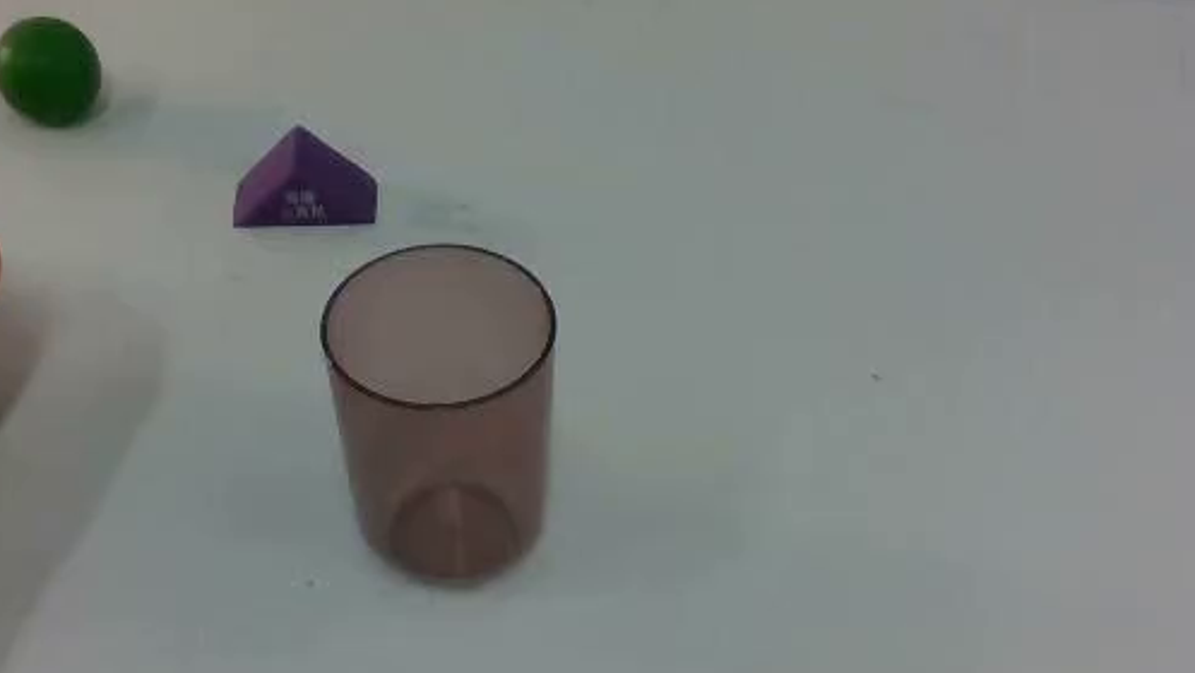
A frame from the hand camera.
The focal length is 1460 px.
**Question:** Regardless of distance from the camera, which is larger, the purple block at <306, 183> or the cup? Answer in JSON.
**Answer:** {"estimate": "cup"}

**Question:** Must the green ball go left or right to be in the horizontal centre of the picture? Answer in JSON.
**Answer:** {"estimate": "right"}

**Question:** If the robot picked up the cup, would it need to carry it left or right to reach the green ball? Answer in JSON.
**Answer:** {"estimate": "left"}

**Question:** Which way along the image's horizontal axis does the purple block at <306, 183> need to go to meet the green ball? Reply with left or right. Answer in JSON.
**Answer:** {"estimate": "left"}

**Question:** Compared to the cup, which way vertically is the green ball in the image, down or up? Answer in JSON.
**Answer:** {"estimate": "up"}

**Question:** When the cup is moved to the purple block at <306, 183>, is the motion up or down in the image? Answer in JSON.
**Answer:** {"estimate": "up"}

